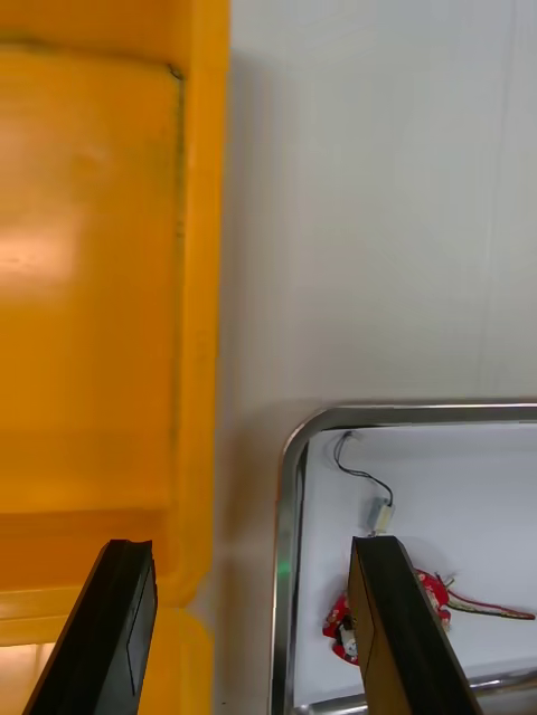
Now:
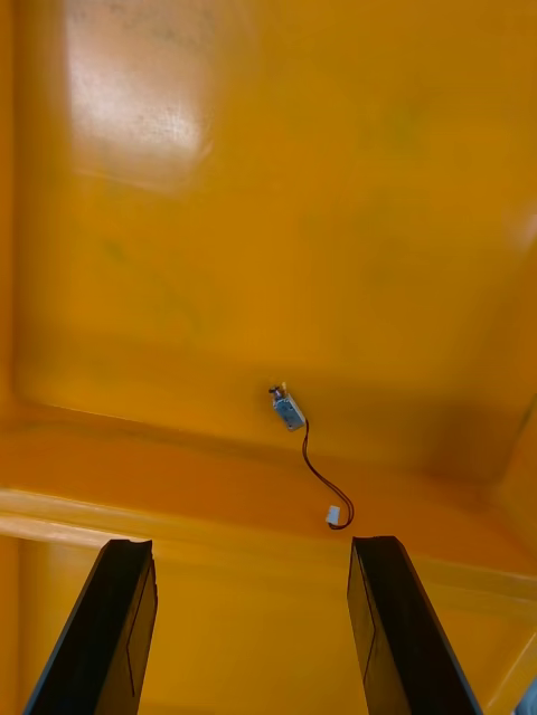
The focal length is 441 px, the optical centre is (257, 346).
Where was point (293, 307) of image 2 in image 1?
out of view
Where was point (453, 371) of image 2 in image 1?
[84, 402]
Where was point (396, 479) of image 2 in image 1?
[63, 522]
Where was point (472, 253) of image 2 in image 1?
[57, 293]
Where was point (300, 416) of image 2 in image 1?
out of view
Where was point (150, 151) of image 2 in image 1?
out of view
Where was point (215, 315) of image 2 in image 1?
out of view
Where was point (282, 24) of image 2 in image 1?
out of view
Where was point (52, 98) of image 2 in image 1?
out of view
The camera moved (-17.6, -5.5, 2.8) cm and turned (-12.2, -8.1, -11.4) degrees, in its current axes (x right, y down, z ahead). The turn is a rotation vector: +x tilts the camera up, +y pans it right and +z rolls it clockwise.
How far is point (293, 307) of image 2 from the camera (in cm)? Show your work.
In image 1: out of view, so can't triangulate
Depth by eye ~ 23.6 cm
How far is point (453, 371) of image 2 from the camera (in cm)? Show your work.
In image 1: (84, 402)
Lens distortion: small
Corrected for the turn = (84, 402) rotated by (12.2, 8.1, 11.4) degrees = (154, 280)
Parallax in x = 154 - 453 = -299 px
Pixels from centre = 154 - 257 = -103 px
Depth = (focal length * move right - pixels from centre * move ahead) / parallax = (441 * (-17.6) - (-103) * 2.8) / (-299) = (-7761.6 - (-288.4)) / (-299) = -7473.2 / (-299) = 25.0 cm
